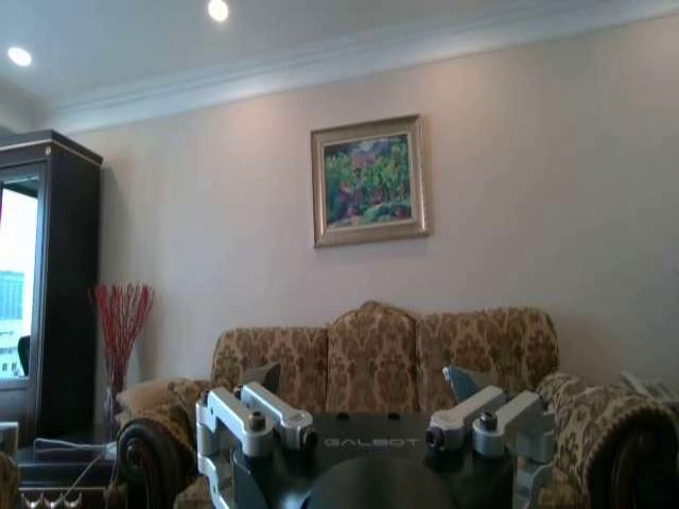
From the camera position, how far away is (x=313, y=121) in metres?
2.555

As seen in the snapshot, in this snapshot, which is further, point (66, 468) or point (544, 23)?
point (544, 23)

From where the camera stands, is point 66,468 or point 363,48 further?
point 363,48

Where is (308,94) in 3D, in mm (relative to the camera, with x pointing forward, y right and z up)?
(2587, -263, 927)

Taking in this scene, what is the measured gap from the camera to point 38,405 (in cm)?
221.6

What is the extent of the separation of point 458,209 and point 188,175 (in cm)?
203.5

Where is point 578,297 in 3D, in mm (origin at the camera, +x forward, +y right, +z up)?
(2123, 1460, -177)

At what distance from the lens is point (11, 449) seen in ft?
6.470

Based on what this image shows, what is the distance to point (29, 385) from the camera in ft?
7.342

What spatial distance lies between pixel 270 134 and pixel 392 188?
97.6cm

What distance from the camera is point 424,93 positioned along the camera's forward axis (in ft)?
7.978

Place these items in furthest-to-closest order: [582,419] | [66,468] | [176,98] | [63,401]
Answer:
[176,98]
[63,401]
[66,468]
[582,419]

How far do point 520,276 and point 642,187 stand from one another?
0.840 m

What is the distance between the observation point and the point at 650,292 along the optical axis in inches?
81.15

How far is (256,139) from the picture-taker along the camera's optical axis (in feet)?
8.595

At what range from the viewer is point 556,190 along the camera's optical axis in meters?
2.213

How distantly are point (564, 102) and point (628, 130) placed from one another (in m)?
0.395

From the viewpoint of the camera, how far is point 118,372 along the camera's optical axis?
239.4 cm

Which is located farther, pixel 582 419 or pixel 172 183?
pixel 172 183

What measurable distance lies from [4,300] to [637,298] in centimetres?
415.0

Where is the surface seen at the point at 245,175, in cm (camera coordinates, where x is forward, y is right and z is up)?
(260.1, -73.7, 47.6)

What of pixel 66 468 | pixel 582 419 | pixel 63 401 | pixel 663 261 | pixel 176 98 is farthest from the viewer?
pixel 176 98

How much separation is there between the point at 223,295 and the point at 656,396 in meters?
2.601
